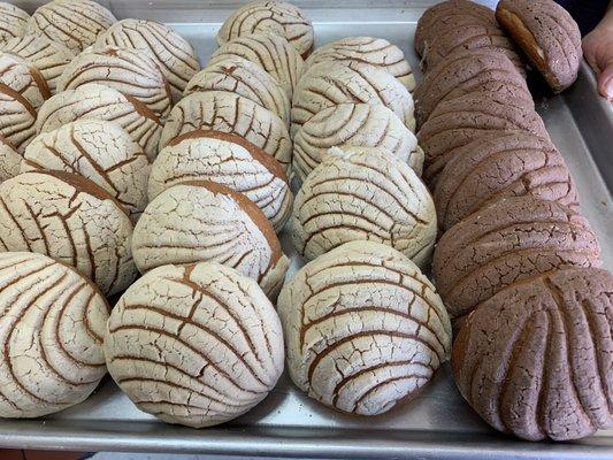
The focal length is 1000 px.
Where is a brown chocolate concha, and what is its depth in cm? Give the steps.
Pixel: (508, 248)
Edge pixels: (435, 275), (587, 222)
Size in pixels = sqrt((587 - 435)^2 + (275 - 222)^2) = 161 px
Actual size ≈ 11.7 cm
Depth = focal length * actual size / size in pixels = 1000 * 11.7 / 161 = 72.7 cm
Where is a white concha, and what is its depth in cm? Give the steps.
Pixel: (194, 345)
Edge pixels: (105, 336), (282, 354)
Size in pixels = sqrt((282 - 105)^2 + (354 - 336)^2) = 178 px
Actual size ≈ 12.1 cm
Depth = focal length * actual size / size in pixels = 1000 * 12.1 / 178 = 68.0 cm
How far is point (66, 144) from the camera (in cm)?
80.5
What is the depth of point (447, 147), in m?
0.851
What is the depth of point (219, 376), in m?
0.676
